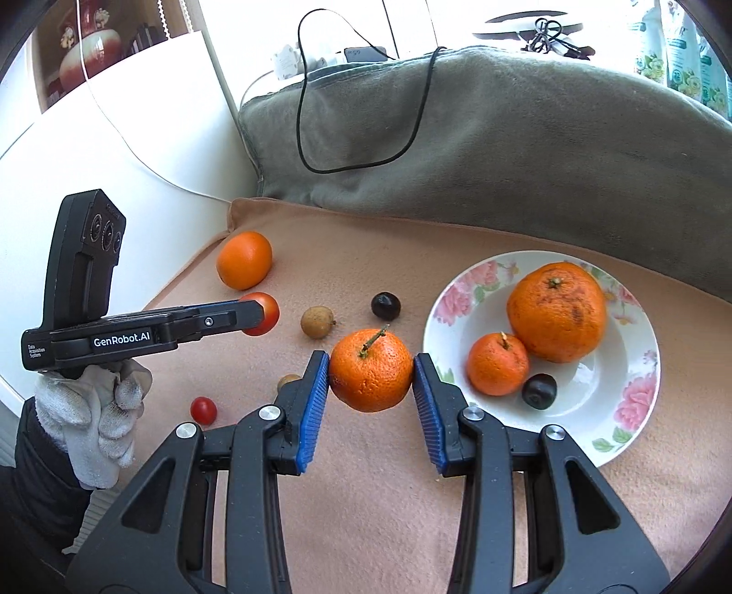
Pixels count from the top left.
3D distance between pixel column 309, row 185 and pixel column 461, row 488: 41 cm
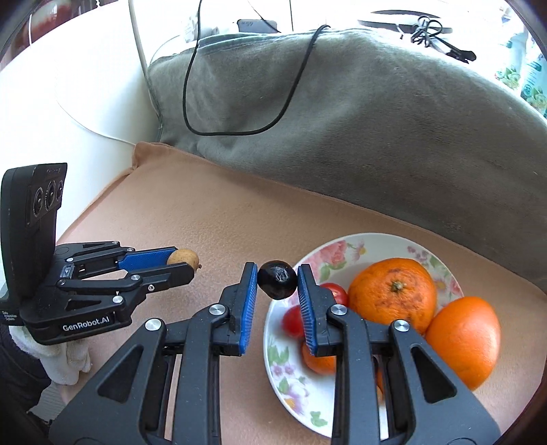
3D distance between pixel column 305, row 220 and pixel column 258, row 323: 12 cm
